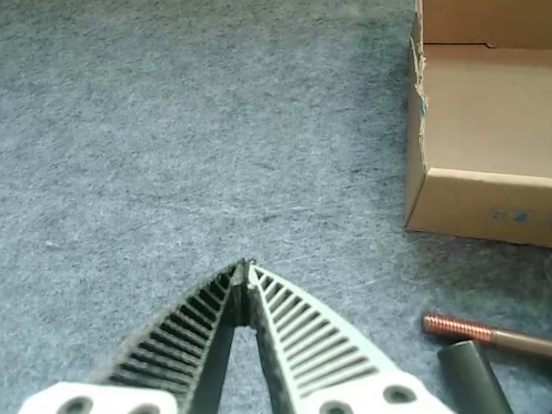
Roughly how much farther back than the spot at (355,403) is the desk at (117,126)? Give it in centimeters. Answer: The gap is 20.7 centimetres.
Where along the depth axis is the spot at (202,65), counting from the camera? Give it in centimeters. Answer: It's about 30.4 centimetres away.
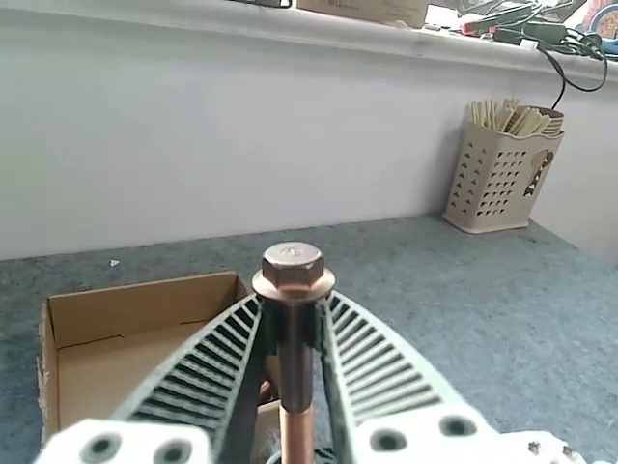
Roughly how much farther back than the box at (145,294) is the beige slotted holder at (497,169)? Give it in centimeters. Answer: The gap is 24.3 centimetres.
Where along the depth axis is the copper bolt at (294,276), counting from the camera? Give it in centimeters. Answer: It's about 11.3 centimetres away.
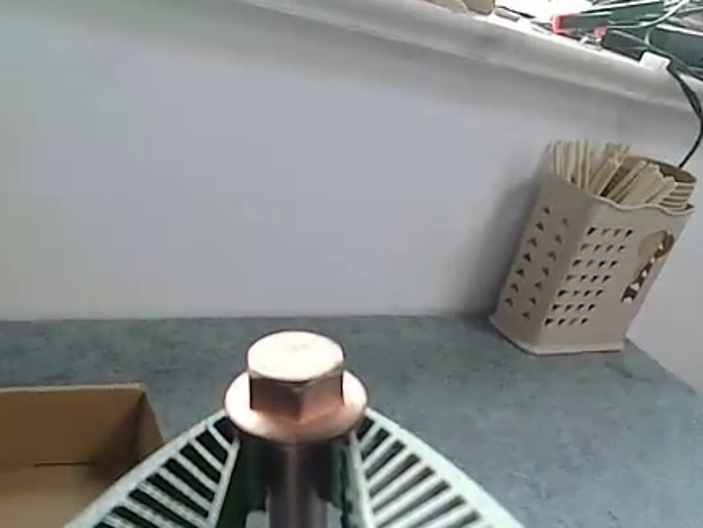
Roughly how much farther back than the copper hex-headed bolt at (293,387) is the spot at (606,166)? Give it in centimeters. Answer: The gap is 55.8 centimetres.
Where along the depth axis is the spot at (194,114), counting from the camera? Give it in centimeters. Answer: It's about 48.8 centimetres away.
